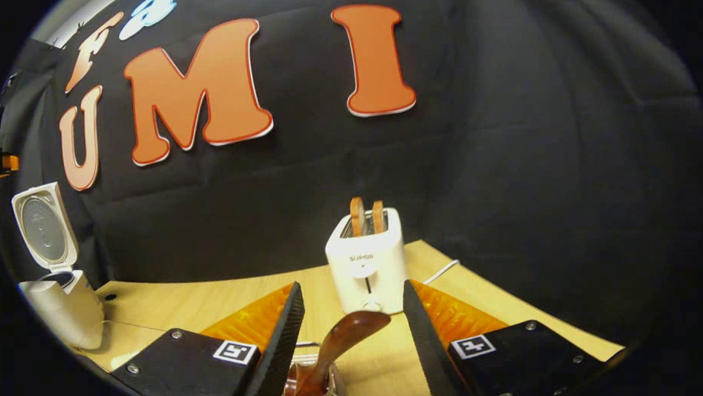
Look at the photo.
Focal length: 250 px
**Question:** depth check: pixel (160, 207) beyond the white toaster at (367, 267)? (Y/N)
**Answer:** Y

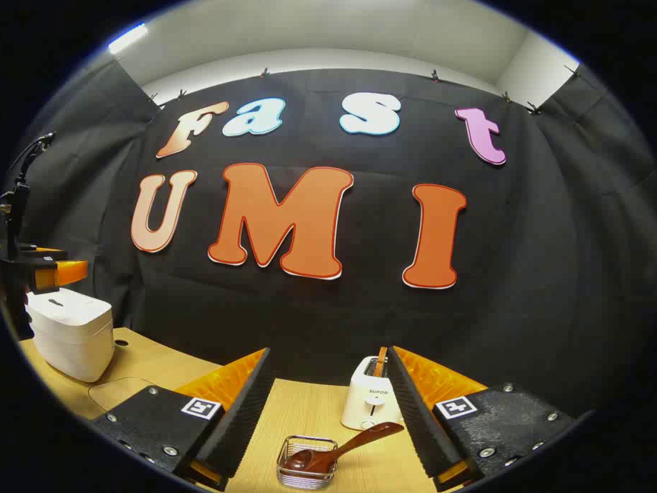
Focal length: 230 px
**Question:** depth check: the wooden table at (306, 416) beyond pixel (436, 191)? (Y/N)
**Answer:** N

